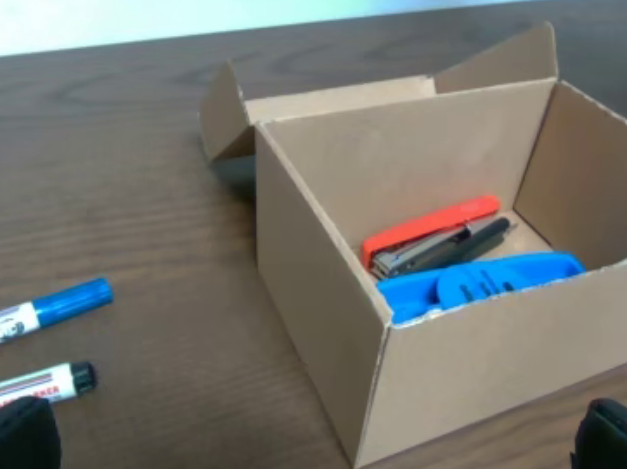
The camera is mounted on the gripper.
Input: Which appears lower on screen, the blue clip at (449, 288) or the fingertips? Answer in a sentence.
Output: The fingertips are lower in the image.
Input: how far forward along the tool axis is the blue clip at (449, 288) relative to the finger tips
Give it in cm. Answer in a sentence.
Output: To be level with the blue clip at (449, 288), the gripper must still advance 17.7 centimeters.
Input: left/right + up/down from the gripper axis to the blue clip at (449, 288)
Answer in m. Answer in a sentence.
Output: The alignment correction needed for the blue clip at (449, 288) in the gripper frame is 0.071 meters right and 0.082 meters down.
